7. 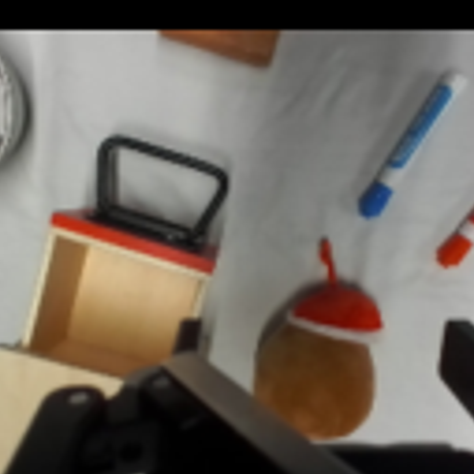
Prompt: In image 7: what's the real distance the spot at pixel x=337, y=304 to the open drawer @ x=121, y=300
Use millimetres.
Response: 187 millimetres

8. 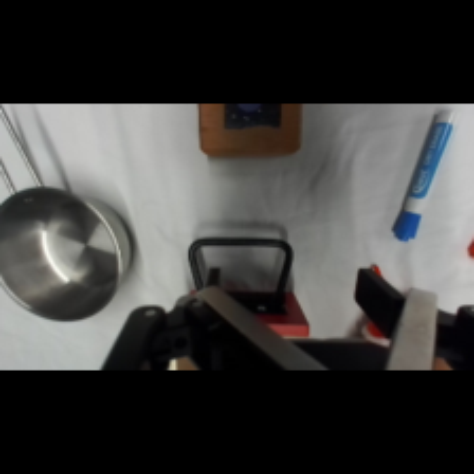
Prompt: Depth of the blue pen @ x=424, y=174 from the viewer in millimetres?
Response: 244 millimetres

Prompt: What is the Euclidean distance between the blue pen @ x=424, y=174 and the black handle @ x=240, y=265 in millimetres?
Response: 202 millimetres

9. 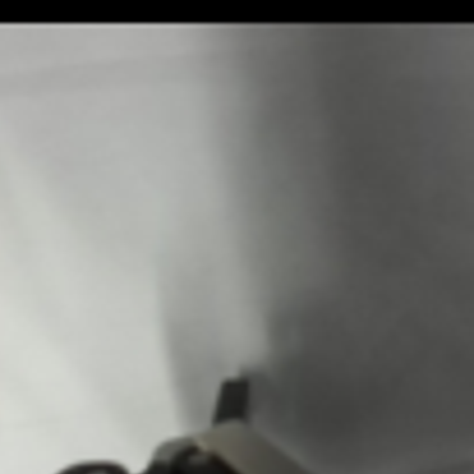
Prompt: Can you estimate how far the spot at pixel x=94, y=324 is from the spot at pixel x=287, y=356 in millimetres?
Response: 58 millimetres

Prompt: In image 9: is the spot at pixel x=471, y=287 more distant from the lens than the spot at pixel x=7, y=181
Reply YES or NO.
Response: NO

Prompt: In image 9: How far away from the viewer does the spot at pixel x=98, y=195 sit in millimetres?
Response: 163 millimetres

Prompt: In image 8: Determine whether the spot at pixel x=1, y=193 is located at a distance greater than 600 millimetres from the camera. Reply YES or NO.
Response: NO

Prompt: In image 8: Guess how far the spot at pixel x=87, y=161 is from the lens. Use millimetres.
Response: 275 millimetres

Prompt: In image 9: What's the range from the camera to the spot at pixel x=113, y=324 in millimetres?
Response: 164 millimetres

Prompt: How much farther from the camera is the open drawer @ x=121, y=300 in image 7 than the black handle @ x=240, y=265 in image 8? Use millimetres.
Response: 109 millimetres

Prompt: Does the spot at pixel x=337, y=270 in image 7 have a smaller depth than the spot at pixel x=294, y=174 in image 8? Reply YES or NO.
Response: NO

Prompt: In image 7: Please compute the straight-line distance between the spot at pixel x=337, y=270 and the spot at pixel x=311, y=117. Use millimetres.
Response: 132 millimetres

